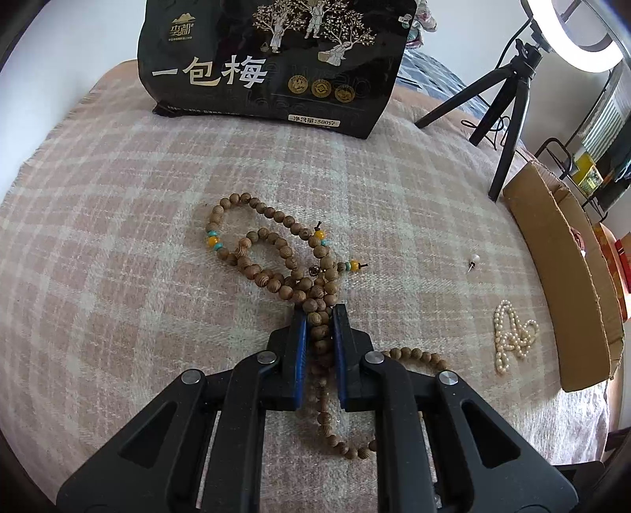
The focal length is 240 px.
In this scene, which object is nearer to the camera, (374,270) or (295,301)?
(295,301)

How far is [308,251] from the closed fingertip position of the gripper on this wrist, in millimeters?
34

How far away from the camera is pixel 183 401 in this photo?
53 millimetres

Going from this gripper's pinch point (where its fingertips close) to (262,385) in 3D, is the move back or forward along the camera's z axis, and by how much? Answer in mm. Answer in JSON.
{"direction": "back", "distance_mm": 63}

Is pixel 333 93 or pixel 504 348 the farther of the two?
pixel 333 93

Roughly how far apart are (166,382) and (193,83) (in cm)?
22.5

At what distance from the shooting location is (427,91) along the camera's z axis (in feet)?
1.402

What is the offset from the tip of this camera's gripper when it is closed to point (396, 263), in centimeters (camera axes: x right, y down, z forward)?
(5.0, -2.5, 1.5)

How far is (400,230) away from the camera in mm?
160

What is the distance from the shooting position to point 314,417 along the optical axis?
93 millimetres

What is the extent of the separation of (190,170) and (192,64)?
105 millimetres

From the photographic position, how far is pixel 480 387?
0.110 metres

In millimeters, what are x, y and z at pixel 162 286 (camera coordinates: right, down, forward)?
(-81, 20, 108)

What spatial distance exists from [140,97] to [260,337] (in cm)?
30.8

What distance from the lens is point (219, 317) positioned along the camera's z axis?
0.108 m

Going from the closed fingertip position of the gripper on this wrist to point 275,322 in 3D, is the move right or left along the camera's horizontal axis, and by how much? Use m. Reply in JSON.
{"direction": "left", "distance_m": 0.020}

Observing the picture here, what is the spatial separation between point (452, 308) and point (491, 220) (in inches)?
4.98

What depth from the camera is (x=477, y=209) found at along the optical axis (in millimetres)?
200

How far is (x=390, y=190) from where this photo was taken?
179mm

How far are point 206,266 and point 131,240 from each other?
0.180 feet

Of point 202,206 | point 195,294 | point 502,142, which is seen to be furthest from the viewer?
point 502,142

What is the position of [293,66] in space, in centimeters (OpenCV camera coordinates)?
(-1.8, -14.8, 15.7)

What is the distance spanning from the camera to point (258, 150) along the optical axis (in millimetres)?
173

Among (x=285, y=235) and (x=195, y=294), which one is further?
(x=285, y=235)

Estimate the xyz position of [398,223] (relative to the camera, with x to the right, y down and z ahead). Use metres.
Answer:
(0.058, -0.018, 0.163)

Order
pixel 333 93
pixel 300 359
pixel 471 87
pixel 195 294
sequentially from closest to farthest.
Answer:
pixel 300 359, pixel 195 294, pixel 333 93, pixel 471 87

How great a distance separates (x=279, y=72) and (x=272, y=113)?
3.9 cm
